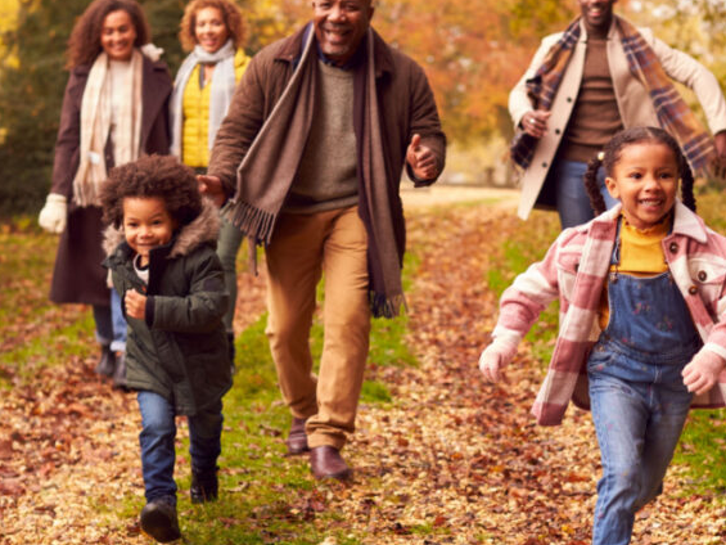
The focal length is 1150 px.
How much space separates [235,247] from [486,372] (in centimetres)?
360

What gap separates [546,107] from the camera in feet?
21.3

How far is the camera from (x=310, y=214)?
5572mm

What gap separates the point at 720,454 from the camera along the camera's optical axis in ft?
18.8

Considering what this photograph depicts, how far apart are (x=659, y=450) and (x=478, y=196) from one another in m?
24.8

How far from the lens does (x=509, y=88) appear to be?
94.4 ft

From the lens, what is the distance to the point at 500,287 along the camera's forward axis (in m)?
11.9

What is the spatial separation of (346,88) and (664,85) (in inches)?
78.8

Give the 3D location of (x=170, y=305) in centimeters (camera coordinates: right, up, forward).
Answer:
(-74, -13, 455)

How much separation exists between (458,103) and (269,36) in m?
12.6

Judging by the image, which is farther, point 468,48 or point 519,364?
point 468,48

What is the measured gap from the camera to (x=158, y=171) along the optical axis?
467cm

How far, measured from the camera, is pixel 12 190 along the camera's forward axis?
18.3m

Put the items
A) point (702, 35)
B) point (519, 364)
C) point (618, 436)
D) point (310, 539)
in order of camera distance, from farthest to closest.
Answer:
point (702, 35), point (519, 364), point (310, 539), point (618, 436)

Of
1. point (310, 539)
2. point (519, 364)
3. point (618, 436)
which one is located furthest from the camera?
point (519, 364)

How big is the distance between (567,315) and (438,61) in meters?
26.4

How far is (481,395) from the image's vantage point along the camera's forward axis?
7.62 meters

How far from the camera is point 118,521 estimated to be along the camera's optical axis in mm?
5074

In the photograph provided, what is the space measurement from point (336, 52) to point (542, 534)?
2351 millimetres

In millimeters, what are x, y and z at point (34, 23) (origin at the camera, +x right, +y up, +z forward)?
(-4783, 3633, 17419)

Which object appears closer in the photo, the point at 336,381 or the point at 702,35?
the point at 336,381

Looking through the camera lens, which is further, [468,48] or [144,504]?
[468,48]

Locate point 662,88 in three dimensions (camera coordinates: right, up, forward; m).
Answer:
(1.68, 1.03, 6.36)
